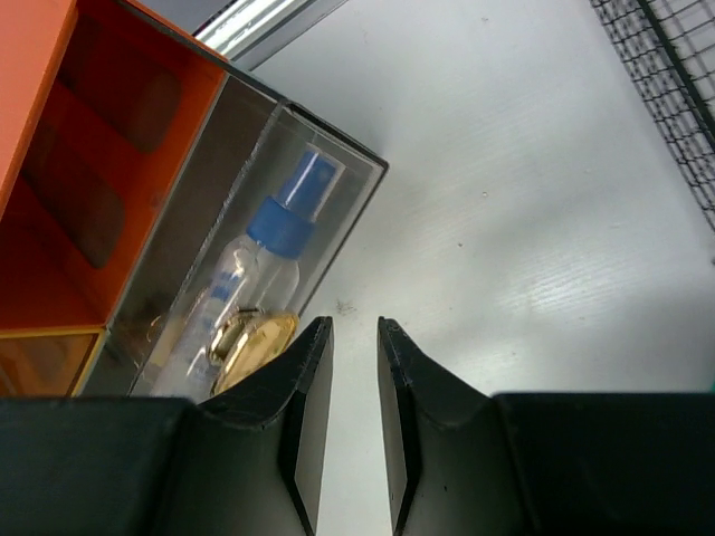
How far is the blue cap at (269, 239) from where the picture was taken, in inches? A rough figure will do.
6 inches
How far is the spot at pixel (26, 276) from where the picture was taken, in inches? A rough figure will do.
10 inches
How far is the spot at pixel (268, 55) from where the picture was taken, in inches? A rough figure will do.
17 inches
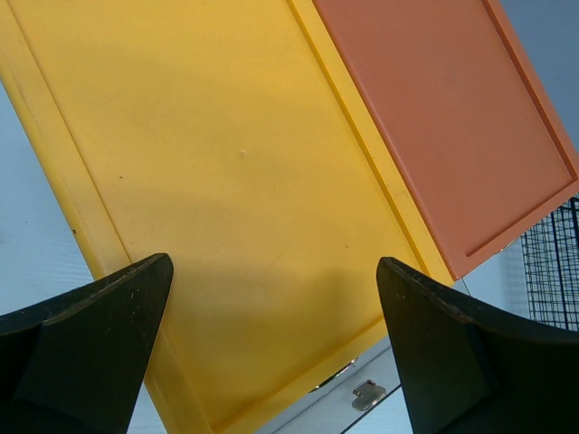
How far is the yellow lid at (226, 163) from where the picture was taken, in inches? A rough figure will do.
6 inches
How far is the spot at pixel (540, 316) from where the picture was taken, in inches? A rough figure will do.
21 inches
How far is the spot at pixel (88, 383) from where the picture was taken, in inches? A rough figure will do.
4 inches
